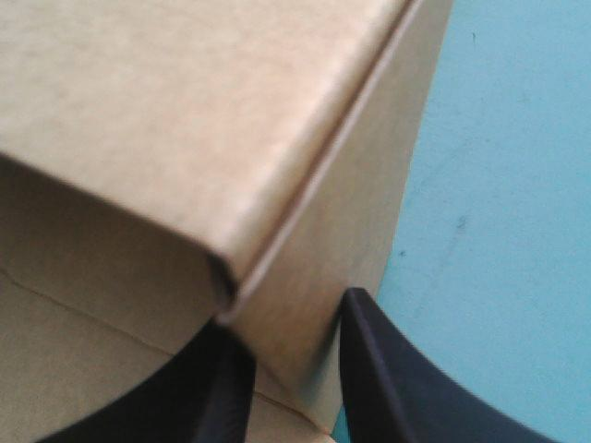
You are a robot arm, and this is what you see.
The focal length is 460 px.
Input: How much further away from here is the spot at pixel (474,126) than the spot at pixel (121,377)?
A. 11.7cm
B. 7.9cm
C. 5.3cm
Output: C. 5.3cm
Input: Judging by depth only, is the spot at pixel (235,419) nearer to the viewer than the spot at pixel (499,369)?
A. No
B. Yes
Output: B. Yes
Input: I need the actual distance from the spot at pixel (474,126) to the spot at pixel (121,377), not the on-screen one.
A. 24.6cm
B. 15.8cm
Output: A. 24.6cm
